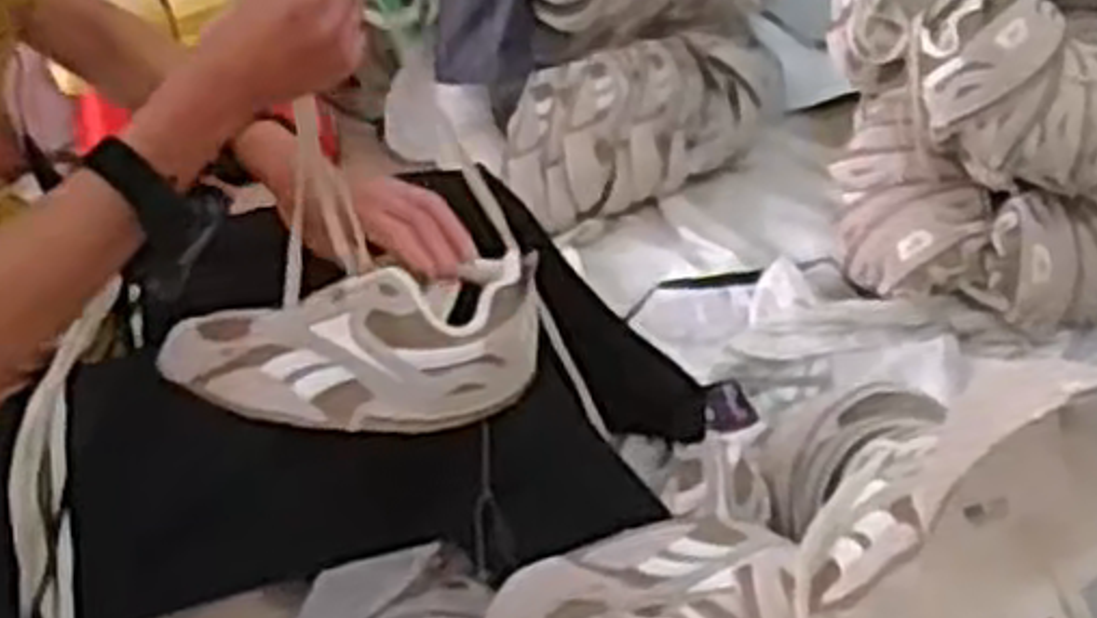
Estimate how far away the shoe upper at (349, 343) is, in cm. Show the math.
Endpoints: (159, 372), (541, 334)
Real size ≈ 25.3 cm
Apparent size = √((541 - 159)² + (372 - 334)²) = 384 px
Focal length ≈ 1490 px
Distance = focal length × real size / apparent size = 1490 × 25.3 / 384 = 98.2 cm
